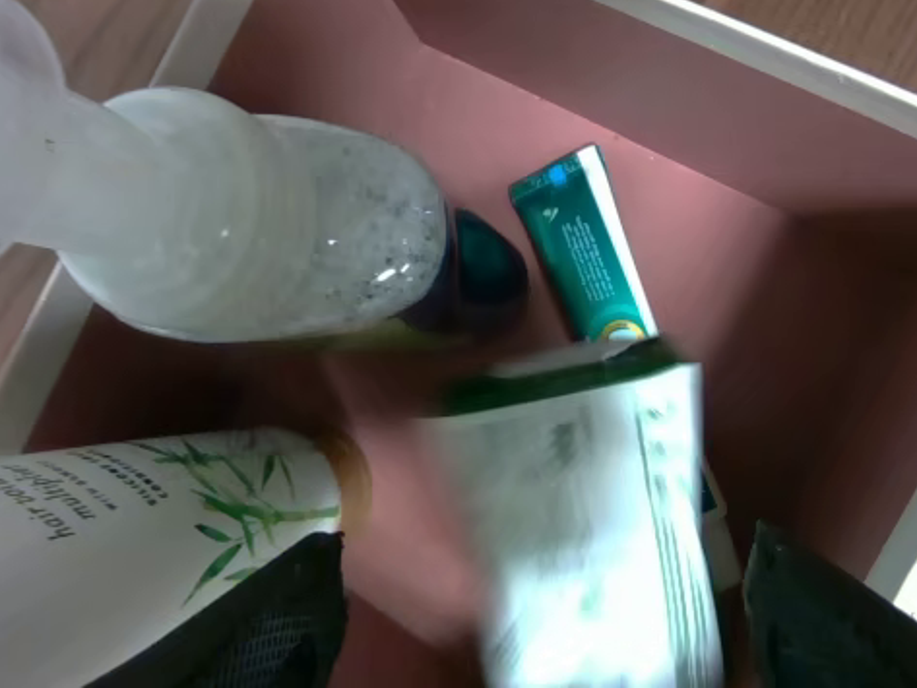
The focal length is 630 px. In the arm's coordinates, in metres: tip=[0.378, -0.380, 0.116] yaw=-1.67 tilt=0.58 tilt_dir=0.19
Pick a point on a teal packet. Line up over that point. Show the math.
Teal packet: at (563, 194)
Where the gripper would land: (593, 476)
Error right in the image ≈ -0.009 m
Error up in the image ≈ 0.093 m
Image right, in the arm's axes = (cos(yaw), sin(yaw)) = (cos(-1.67), sin(-1.67)) = (-0.099, -0.995)
Image up, in the arm's axes = (-sin(yaw), cos(yaw)) = (0.995, -0.099)
Move = error right * image right + error up * image up = -0.009 * (-0.099, -0.995) + 0.093 * (0.995, -0.099) = (0.093, 0.000) m
New position = tip + move = (0.378, -0.380) + (0.093, 0.000) = (0.471, -0.380) m
Length of the move = sqrt(0.093^2 + 0.000^2) = 0.093 m
Lined up already (within 0.02 m)? 0.093 >= 0.02, so no
